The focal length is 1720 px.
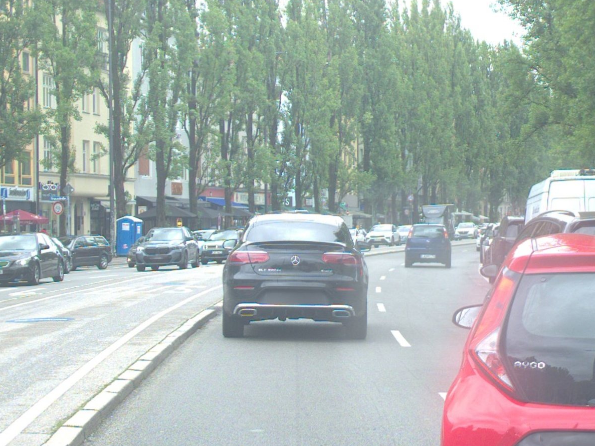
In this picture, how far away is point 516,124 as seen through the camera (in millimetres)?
76780

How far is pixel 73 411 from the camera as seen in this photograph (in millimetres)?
12743

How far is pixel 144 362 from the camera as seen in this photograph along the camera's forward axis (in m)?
17.0

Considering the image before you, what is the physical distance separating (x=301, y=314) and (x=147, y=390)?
622 cm

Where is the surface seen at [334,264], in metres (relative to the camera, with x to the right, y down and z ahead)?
(0.45, 0.51, 21.14)

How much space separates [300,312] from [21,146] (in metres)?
60.3

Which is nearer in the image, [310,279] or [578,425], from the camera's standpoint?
[578,425]

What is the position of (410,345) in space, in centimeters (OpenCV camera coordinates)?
(139, 150, 2115)

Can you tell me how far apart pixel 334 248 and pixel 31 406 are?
27.7 ft

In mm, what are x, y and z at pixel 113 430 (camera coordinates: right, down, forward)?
(-1308, 1464, 12242)

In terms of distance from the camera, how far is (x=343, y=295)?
69.1ft

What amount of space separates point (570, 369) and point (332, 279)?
13961mm

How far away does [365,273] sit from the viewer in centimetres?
2105

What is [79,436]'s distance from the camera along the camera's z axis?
11.4 metres

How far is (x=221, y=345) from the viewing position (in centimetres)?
2070

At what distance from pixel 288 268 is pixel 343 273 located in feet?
2.22

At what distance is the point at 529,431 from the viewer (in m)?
6.99

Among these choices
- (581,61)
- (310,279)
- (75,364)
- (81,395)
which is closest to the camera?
(81,395)

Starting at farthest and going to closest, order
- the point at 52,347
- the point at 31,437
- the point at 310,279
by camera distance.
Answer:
the point at 310,279
the point at 52,347
the point at 31,437

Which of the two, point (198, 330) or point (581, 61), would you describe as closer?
point (198, 330)

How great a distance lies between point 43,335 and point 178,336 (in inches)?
66.2

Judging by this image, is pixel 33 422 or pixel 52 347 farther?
pixel 52 347

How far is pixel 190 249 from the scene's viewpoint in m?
63.5
